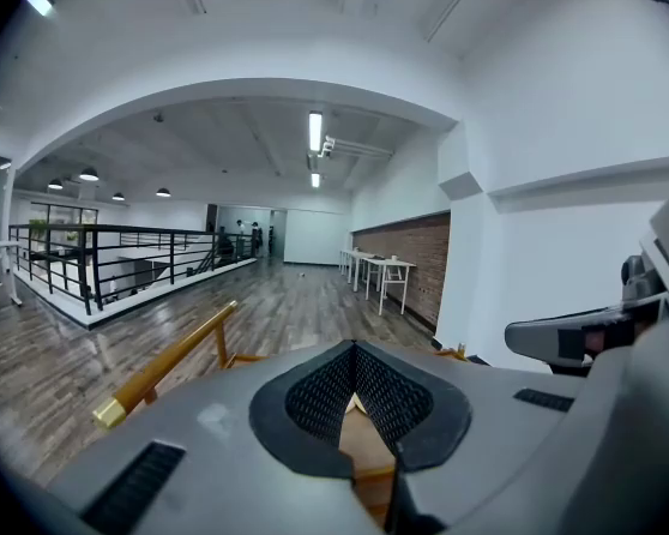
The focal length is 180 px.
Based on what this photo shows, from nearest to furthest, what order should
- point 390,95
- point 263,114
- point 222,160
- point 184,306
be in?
point 390,95 < point 184,306 < point 263,114 < point 222,160

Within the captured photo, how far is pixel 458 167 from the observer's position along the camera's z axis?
1148 millimetres

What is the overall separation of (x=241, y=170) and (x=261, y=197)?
111.0cm

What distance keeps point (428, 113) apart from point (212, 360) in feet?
8.652

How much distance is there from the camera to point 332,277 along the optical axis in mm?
4782

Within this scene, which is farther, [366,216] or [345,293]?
[366,216]

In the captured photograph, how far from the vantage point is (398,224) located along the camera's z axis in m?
3.000

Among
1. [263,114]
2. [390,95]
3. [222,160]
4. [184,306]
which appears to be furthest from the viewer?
[222,160]

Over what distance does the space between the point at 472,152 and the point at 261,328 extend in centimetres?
255.7

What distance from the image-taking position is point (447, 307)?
1.493 meters

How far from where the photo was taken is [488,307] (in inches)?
46.55

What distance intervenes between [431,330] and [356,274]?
190.5cm

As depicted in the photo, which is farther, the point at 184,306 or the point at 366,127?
the point at 366,127

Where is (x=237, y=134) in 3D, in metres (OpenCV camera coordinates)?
(-2.176, -2.839, 3.173)

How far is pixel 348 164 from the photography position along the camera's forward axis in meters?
4.217

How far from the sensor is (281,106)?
231.7cm

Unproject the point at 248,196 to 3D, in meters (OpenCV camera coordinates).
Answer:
(-2.757, -2.222, 5.283)

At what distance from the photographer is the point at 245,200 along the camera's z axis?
17.334 feet

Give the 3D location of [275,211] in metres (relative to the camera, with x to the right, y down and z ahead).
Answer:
(-1.991, -1.828, 5.758)

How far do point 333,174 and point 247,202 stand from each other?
2850 mm

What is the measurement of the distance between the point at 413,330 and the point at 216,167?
6.735 m

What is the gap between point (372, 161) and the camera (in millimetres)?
3688

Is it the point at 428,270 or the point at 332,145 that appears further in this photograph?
the point at 332,145
